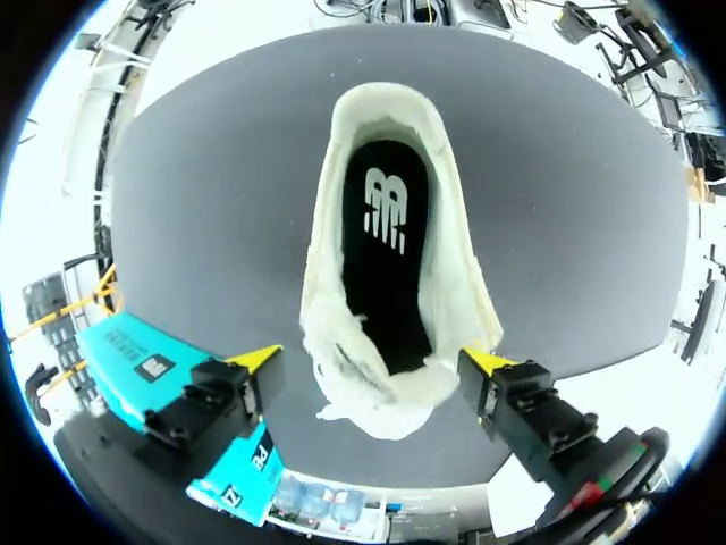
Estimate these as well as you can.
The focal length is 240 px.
Q: Depth check: which is nearer the camera, point x=201, y=258 or the shoe at x=386, y=239?
(A) point x=201, y=258
(B) the shoe at x=386, y=239
A: (B) the shoe at x=386, y=239
Q: So how far away from us is point x=543, y=196 in this picture?
(A) 278 mm
(B) 173 mm
A: (B) 173 mm
Q: I'd like to know which is nearer the camera: point x=438, y=145 or point x=286, y=221.
(A) point x=438, y=145
(B) point x=286, y=221
A: (A) point x=438, y=145
Q: What's the depth to point x=346, y=153?
(A) 250 mm
(B) 57 mm
(C) 119 mm
A: (C) 119 mm
Q: Which is closest to the camera between point x=327, y=107 and point x=169, y=266?
(A) point x=169, y=266
(B) point x=327, y=107
A: (B) point x=327, y=107
